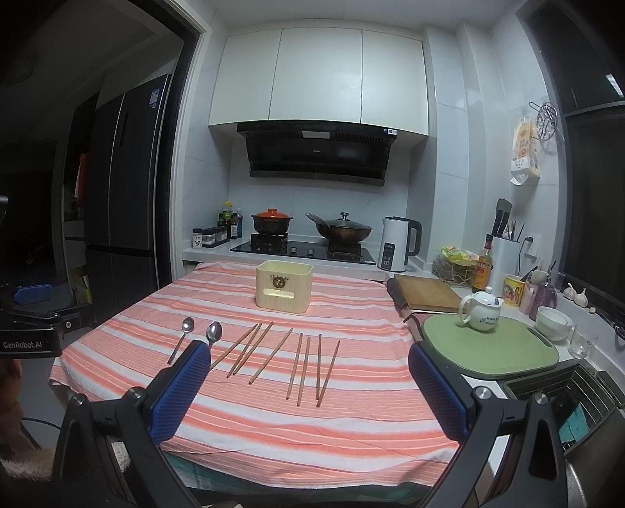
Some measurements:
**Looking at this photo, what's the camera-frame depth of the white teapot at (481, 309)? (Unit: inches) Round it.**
19 in

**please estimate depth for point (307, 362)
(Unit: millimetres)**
495 mm

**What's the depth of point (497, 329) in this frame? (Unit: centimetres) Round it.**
49 cm

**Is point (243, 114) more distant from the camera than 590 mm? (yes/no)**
yes

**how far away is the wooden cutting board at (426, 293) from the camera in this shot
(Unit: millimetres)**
729 mm

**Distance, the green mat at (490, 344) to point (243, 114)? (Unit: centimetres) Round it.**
150 cm

